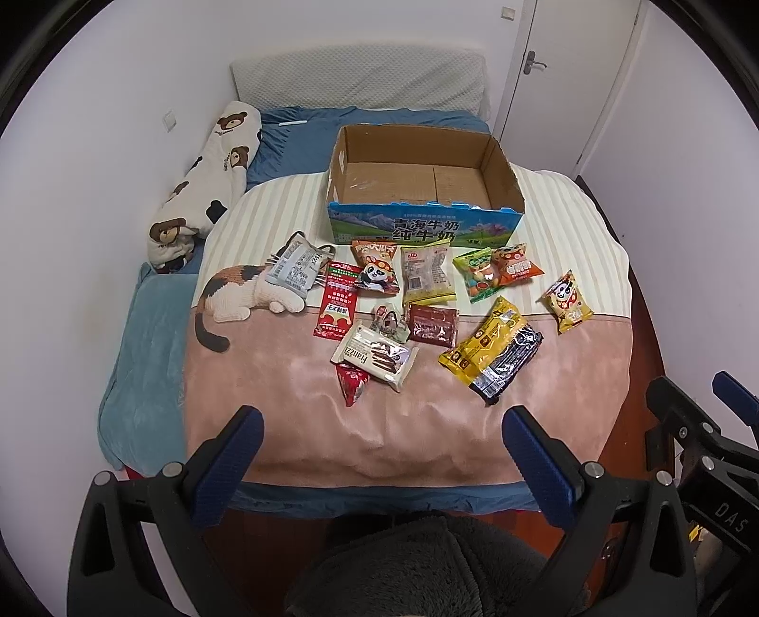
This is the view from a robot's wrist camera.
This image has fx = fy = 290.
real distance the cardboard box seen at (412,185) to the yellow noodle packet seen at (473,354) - 13.9 in
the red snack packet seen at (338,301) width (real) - 2.0 in
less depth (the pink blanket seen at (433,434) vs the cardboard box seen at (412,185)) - the pink blanket
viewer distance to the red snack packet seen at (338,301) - 17.7 in
